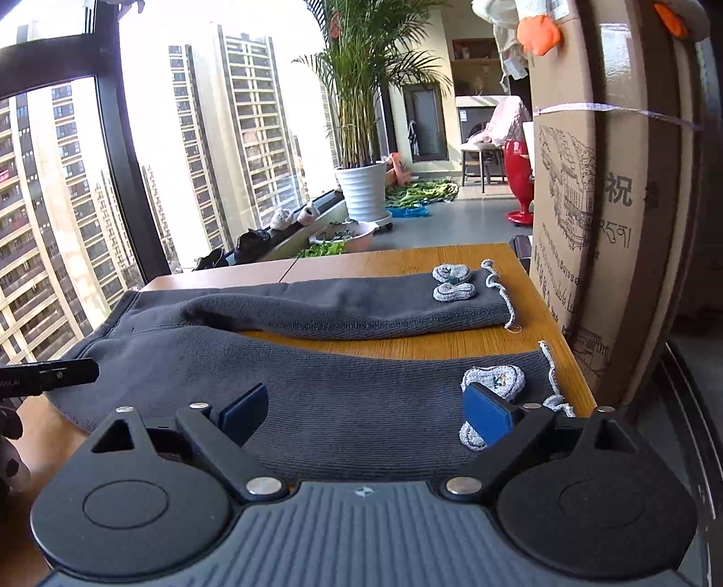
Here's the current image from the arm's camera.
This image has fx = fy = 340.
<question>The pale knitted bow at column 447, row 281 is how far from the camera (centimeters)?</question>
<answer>28.6 centimeters</answer>
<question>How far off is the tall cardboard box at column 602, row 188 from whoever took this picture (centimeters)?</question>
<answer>36.7 centimeters</answer>
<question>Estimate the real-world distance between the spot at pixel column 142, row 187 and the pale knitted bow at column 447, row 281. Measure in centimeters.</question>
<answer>100.3 centimeters</answer>
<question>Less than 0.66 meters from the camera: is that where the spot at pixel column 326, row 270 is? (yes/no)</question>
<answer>yes</answer>
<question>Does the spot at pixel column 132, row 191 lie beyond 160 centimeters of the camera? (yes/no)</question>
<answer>no</answer>
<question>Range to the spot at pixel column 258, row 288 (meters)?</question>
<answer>0.342 meters</answer>
